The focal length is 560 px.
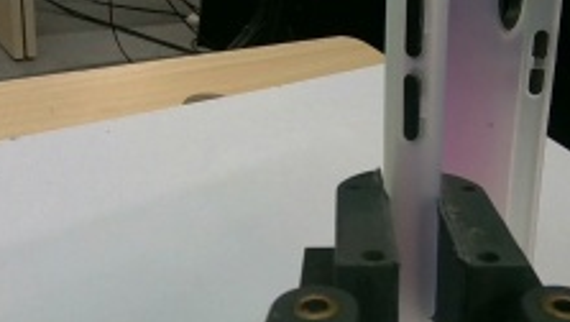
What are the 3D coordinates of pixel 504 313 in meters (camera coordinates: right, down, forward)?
(0.031, 0.022, 0.074)

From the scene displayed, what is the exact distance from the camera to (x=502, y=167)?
5.82 inches

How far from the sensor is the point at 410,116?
9.3 centimetres

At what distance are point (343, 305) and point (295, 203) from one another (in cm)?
27.7

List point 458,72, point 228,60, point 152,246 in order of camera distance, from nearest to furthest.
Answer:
1. point 458,72
2. point 152,246
3. point 228,60

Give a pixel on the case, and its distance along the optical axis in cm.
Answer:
(471,54), 12.6 cm

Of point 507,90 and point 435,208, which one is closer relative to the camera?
point 435,208

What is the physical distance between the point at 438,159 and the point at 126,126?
1.017 feet

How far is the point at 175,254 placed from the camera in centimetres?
29.5

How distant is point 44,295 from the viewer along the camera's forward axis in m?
0.260

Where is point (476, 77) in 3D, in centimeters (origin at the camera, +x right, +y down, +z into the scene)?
(4.6, -2.0, 13.0)

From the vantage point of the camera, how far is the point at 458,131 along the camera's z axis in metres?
0.131

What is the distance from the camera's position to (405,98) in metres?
0.092

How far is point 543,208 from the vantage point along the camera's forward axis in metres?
0.416

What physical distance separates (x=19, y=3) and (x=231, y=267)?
4.797 ft

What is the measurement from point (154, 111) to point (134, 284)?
0.156 m

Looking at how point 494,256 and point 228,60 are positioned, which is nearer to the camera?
point 494,256

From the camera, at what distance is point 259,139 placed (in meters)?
0.400
